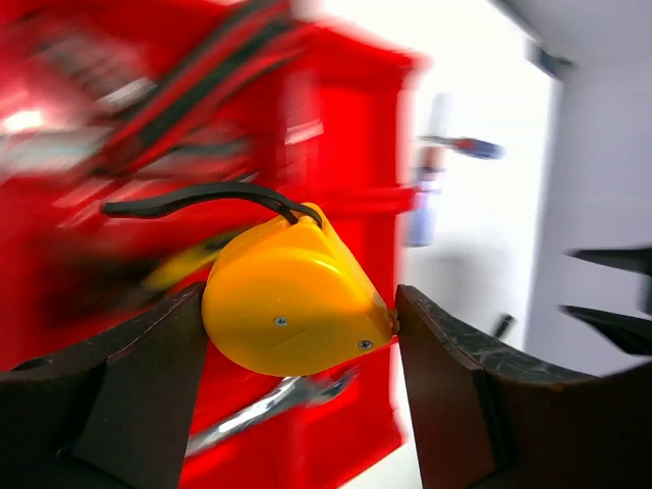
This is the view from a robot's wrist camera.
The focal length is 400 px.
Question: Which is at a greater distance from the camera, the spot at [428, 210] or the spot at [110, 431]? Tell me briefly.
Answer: Probably the spot at [428, 210].

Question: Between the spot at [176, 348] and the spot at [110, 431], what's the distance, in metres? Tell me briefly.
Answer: Best guess: 0.03 m.

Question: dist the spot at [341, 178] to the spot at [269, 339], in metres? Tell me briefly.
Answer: The distance is about 0.29 m.

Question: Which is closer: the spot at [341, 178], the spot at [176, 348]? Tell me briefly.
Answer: The spot at [176, 348] is closer to the camera.

